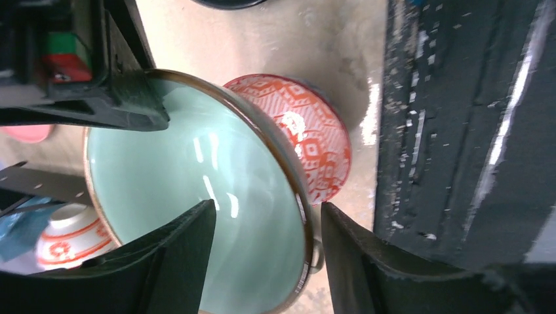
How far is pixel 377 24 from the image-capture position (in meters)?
0.19

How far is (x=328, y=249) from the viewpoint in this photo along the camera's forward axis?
0.12 metres

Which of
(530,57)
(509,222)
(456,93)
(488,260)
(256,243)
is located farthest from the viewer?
(488,260)

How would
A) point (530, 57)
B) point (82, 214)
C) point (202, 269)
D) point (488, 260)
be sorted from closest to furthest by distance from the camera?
point (202, 269)
point (530, 57)
point (488, 260)
point (82, 214)

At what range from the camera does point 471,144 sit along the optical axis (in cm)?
20.9

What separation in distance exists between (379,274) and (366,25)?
0.18 m

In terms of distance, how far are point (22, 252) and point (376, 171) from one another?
549 mm

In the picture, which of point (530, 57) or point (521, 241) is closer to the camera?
point (530, 57)

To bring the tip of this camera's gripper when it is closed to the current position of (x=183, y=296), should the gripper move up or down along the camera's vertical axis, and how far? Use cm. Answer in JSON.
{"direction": "down", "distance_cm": 2.3}

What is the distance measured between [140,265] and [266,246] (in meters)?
0.08

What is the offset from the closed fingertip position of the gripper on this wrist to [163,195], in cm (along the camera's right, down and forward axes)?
(-6.0, -0.3, 1.1)

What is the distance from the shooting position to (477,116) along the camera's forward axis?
0.20 metres

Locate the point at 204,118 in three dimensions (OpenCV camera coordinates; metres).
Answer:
(-0.035, -0.018, 0.129)

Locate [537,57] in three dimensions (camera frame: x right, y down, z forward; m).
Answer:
(0.152, -0.059, 0.166)

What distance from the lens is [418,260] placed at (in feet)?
0.24

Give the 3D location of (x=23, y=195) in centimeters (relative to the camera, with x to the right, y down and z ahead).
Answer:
(-38.1, 5.5, 41.3)

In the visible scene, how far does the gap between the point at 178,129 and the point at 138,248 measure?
2.69 inches

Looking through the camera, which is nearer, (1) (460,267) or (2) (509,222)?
(2) (509,222)

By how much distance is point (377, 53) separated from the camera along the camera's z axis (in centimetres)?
20.2

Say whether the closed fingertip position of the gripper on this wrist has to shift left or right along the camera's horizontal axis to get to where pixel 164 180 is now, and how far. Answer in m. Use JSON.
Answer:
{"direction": "left", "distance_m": 0.058}

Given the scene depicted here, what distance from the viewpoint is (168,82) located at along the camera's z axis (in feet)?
0.34

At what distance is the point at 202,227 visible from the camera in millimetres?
119

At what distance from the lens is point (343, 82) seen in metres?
0.22

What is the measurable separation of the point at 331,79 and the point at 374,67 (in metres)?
0.03

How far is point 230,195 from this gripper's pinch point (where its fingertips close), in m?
0.02

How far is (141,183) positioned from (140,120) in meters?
0.05

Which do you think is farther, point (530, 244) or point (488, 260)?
point (488, 260)
